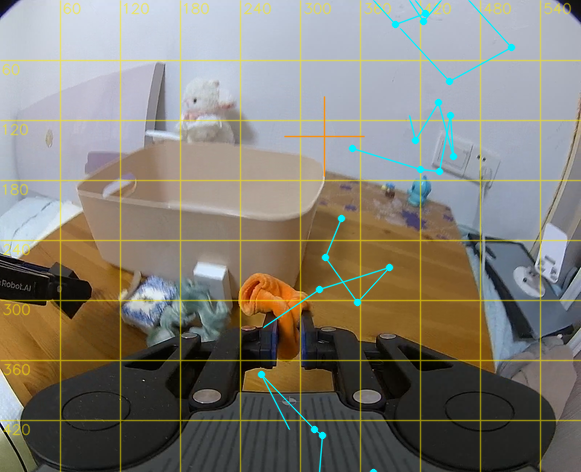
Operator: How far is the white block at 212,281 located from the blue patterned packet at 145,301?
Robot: 86 millimeters.
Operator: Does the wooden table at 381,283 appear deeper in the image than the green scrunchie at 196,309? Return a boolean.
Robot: True
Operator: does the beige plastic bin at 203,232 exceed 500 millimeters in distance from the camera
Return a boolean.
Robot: False
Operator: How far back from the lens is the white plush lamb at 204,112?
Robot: 581 millimeters.
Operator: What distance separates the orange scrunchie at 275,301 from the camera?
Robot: 128 millimeters.
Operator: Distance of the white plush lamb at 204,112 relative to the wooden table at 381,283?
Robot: 560 millimeters.
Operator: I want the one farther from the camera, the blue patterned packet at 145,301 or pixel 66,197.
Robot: Pixel 66,197.
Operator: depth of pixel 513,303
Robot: 399 millimeters.
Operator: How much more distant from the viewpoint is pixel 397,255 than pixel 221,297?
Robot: 150 millimeters.
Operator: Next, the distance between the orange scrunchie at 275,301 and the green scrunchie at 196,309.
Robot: 146 millimeters.
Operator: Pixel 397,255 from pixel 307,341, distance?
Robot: 355 millimeters.
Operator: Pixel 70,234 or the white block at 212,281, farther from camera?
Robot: Pixel 70,234.
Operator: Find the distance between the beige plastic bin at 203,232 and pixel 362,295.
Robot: 207 millimeters.
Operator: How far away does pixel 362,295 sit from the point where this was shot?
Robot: 333 millimeters.
